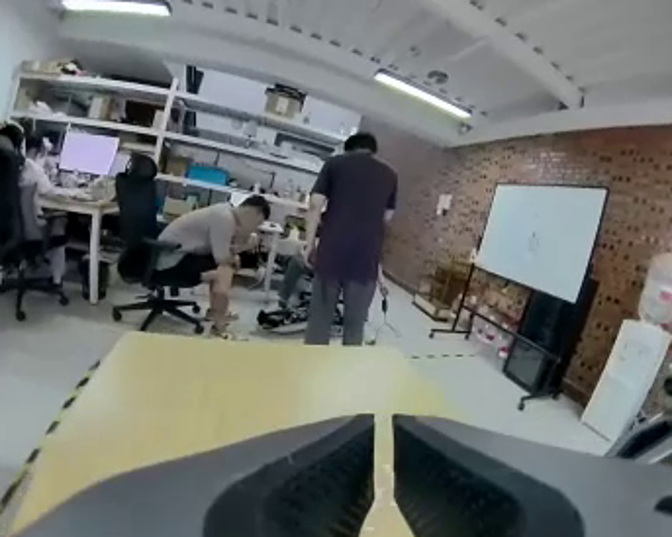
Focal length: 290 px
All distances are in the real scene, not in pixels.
(1) Give an estimate of the distance between the spot at (369, 271) and the spot at (294, 81).
Solution: 9.5 feet
(2) Determine whether the spot at (294, 81) is positioned at a distance of less than 5 feet from the camera. (yes/no)
Solution: no
(3) From where this photo was taken, how far away is the spot at (369, 271)?
Solution: 5.5 feet
(4) From where the camera sits, does the spot at (243, 22) lie nearer than the spot at (132, 108)? (yes/no)
Solution: yes
(5) Looking at this photo, what's the depth of the spot at (285, 261)?
Solution: 11.7 feet
(6) Between the spot at (285, 261) and the spot at (132, 108), what's the distance?
Solution: 9.6 feet
(7) Taking depth into account, what's the distance between the spot at (181, 102) and the spot at (243, 22)?
Solution: 3.6 feet
(8) What is the depth value of the spot at (520, 91)?
Solution: 8.9 feet
